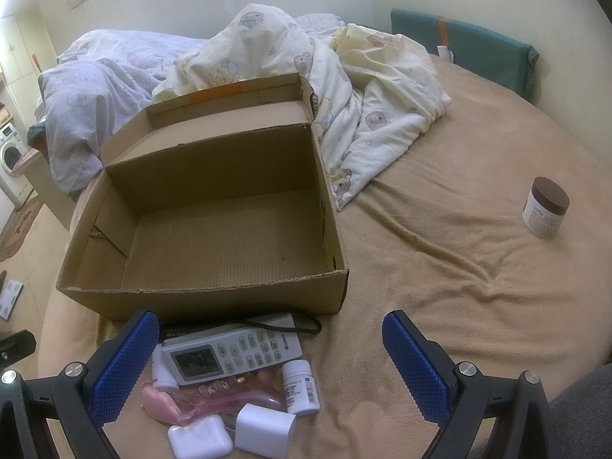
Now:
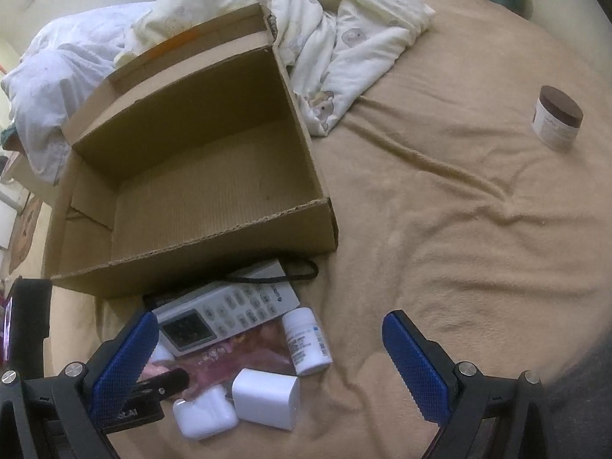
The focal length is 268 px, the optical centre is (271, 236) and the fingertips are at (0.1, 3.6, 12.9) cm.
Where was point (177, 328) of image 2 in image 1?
[189, 359]
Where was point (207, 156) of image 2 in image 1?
[231, 210]
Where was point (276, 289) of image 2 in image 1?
[285, 338]
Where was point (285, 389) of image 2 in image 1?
[285, 423]
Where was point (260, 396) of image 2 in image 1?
[262, 427]
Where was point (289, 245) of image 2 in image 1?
[303, 303]
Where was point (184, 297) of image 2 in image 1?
[201, 333]
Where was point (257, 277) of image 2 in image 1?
[273, 325]
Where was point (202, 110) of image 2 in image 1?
[237, 168]
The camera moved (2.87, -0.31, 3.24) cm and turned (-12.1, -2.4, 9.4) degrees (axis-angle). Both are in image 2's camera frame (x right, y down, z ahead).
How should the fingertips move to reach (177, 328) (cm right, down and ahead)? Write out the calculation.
In image 1: (189, 359)
Lens distortion: large, but it mostly cancels out here
Without the rotation = (189, 359) rotated by (12.1, 2.4, -9.4) degrees = (222, 305)
Parallax in x = 222 − 177 = 45 px
Pixels from centre = 222 − 271 = -49 px
Depth = (focal length × move right − pixels from centre × move ahead) ÷ parallax = (268 × 2.87 − (-49) × 3.24) ÷ 45 = (769.16 − (-158.76)) ÷ 45 = 927.92 ÷ 45 = 20.6 cm
Right of the camera ≈ -7.9 cm
Down from the camera ≈ 7.7 cm
Offset = (right, down, depth) − fingertips = (-7.9, 7.7, 20.6) − (0.1, 3.6, 12.9) = (-8.0, 4.1, 7.7) cm
Between the fingers? no
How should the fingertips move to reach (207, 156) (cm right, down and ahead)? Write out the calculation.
In image 1: (231, 210)
Lens distortion: too large to triangulate
Depth ≈ 31.7 cm
Right of the camera ≈ -8.1 cm
Down from the camera ≈ -9.8 cm
Offset = (right, down, depth) − fingertips = (-8.1, -9.8, 31.7) − (0.1, 3.6, 12.9) = (-8.2, -13.4, 18.8) cm
Between the fingers? no
